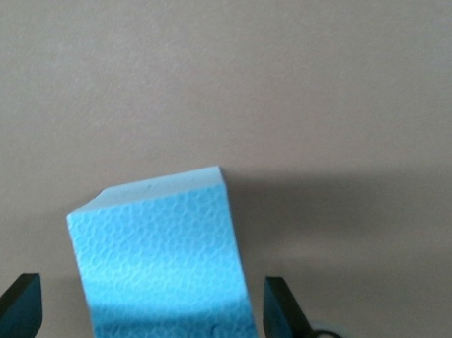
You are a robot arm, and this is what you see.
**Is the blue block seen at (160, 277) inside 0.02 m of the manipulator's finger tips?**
No

